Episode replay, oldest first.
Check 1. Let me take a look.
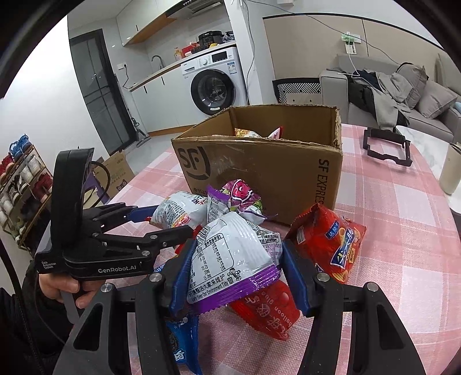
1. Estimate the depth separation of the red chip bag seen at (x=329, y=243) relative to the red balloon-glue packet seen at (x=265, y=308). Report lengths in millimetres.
20mm.
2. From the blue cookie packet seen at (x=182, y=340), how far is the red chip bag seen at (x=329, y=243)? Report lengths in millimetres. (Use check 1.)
161mm.
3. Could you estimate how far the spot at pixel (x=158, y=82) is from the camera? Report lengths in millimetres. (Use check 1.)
1782mm.
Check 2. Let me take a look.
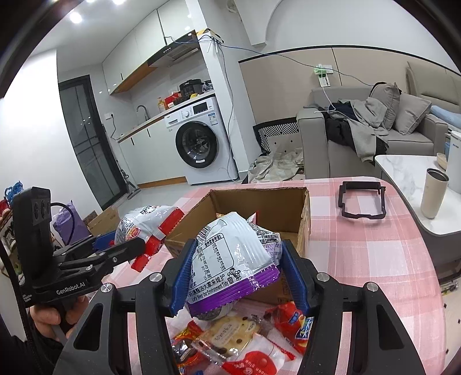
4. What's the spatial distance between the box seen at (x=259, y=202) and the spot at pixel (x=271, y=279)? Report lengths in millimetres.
269mm.
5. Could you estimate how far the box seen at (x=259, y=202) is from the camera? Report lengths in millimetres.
353mm.
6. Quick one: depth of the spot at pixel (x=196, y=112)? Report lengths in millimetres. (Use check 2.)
1609mm.
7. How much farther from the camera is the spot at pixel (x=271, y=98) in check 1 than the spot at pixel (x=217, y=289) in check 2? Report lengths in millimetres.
1655mm.
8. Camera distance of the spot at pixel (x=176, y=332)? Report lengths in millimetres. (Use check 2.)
227mm.
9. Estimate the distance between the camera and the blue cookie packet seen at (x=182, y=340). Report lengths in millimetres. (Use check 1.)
122mm.
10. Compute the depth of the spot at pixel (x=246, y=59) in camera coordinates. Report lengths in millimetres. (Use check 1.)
1275mm.
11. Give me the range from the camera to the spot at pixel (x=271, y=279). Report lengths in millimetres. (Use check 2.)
89mm.
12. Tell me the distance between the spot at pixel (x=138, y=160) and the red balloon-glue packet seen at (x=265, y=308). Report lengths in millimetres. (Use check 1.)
2401mm.
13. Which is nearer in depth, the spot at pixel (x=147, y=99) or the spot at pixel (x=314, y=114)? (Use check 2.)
The spot at pixel (x=314, y=114).
